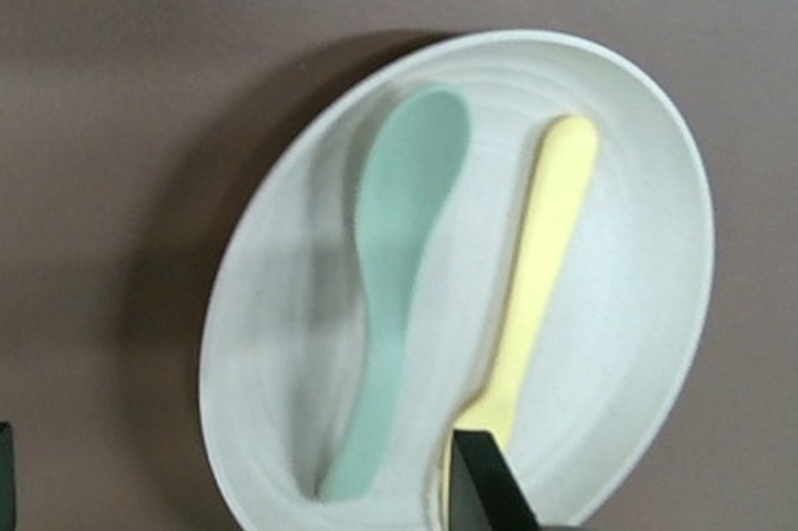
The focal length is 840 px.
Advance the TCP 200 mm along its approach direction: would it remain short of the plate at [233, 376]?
No
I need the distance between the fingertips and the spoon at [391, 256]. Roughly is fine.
Distance is 116 mm.
